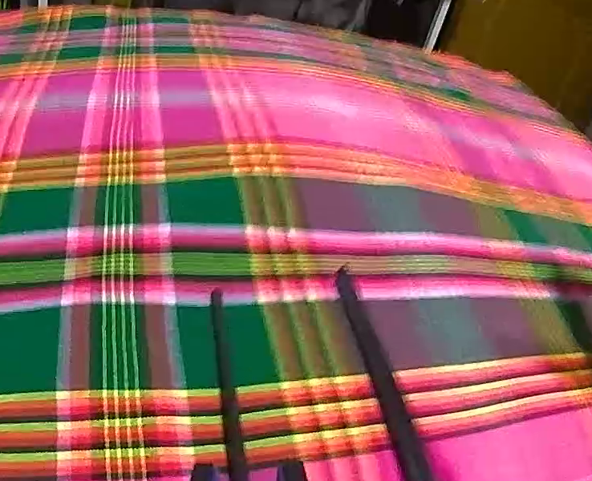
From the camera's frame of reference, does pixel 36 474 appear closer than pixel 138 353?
Yes

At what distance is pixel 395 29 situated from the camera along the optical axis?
1.513 meters

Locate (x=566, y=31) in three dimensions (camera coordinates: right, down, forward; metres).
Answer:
(0.970, -0.803, 1.480)

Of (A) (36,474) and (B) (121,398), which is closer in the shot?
(A) (36,474)

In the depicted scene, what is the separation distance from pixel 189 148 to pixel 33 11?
0.316 meters

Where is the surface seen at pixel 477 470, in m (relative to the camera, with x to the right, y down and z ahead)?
(0.069, 0.080, 0.158)

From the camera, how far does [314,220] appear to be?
0.767 feet

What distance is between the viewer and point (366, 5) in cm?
147.7

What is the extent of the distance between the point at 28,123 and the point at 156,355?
176 millimetres

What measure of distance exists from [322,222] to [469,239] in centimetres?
8.7

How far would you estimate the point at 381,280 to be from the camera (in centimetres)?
21.7

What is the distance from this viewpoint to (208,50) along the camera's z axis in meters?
0.377

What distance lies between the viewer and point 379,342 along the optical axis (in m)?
0.191

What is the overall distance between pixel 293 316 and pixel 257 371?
0.030 meters

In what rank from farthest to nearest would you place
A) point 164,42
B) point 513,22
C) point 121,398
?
point 513,22 > point 164,42 > point 121,398

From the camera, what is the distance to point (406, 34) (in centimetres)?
143.8

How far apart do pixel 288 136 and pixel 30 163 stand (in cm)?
14.1

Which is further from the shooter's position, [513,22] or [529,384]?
[513,22]

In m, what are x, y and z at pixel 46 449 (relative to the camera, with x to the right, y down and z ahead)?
(-0.076, 0.061, 0.126)

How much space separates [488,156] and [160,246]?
26.7 centimetres

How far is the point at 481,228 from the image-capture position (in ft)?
0.901

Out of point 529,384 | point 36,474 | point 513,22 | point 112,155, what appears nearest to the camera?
point 36,474

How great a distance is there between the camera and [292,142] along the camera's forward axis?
0.277 m
